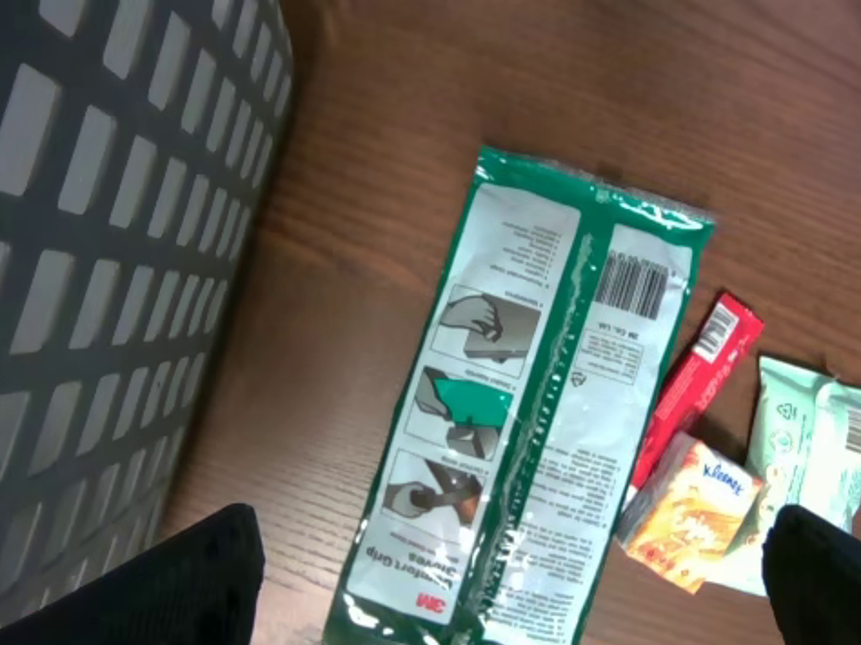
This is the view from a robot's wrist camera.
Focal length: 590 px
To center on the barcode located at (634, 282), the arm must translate right.
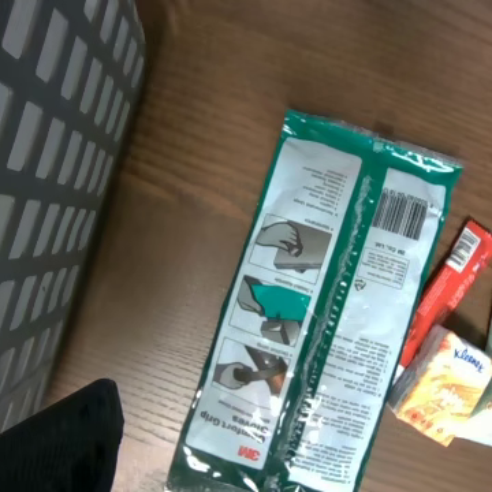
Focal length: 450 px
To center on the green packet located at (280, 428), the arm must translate left.
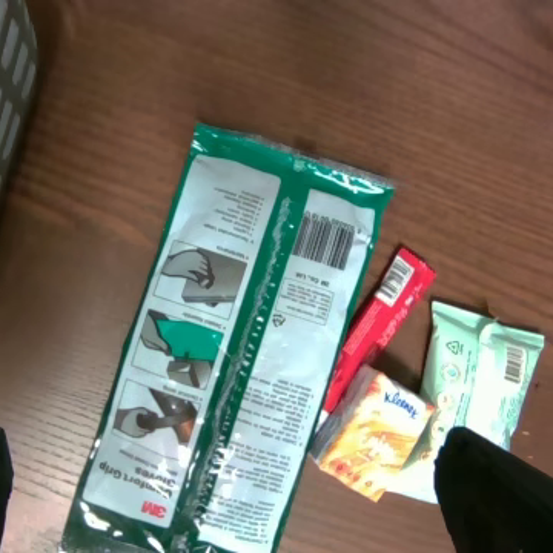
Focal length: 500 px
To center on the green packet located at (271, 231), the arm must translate right.
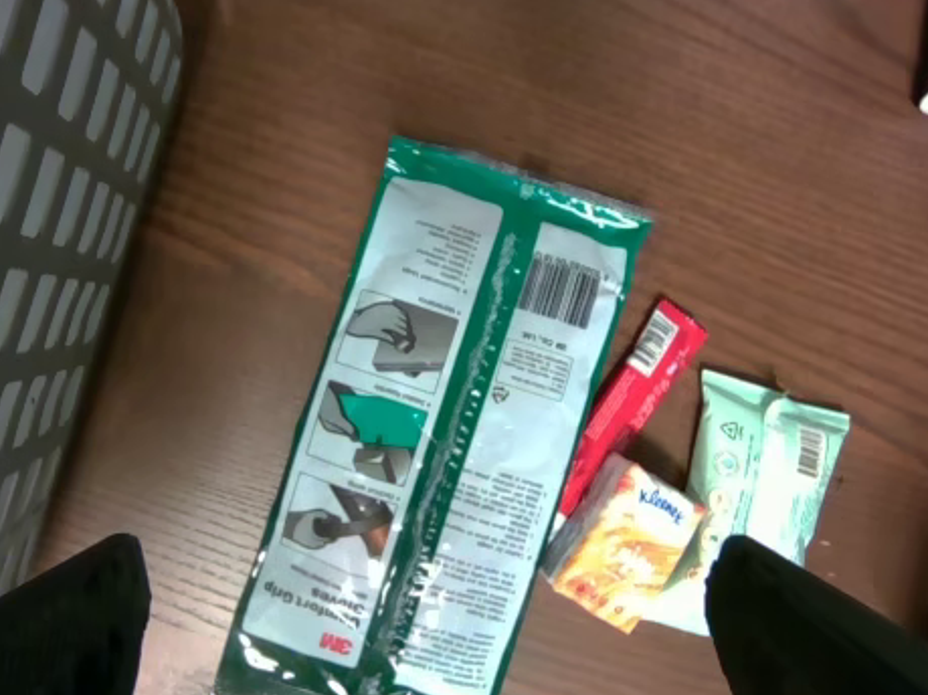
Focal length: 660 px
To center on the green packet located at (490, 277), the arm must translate right.
